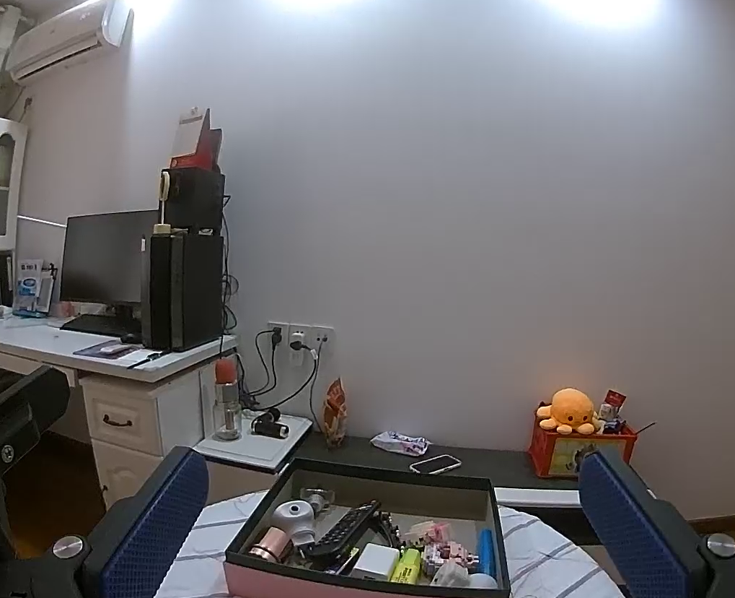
Looking at this photo, what's the depth of the copper cylinder?
approx. 40.6 cm
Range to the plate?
I can't spot any plate.
how far apart pixel (336, 498) and the black remote @ (343, 529)
approx. 11.7 cm
How far back from the lens is the yellow-green marker?
approx. 41.5 cm
Depth check: is pixel (653, 220) in front of the white desk @ (114, 369) from the camera's point of view?
no
